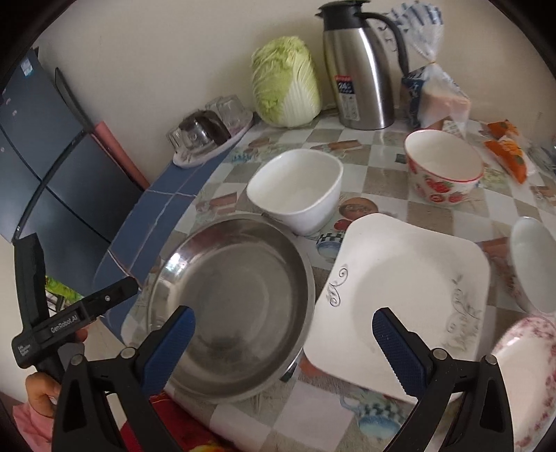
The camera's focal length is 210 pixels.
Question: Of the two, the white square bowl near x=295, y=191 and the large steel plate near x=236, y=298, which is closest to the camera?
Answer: The large steel plate

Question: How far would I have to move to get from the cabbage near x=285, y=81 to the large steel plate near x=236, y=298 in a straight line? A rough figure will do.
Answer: Approx. 38 centimeters

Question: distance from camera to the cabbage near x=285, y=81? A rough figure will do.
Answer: Approx. 32 centimeters

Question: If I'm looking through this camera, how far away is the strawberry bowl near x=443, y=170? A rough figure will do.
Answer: Approx. 24 centimeters

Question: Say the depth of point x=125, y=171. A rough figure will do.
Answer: Approx. 113 centimeters

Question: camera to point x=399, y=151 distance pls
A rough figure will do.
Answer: Approx. 30 centimeters

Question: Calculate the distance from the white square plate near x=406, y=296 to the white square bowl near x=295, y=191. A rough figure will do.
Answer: Approx. 22 centimeters

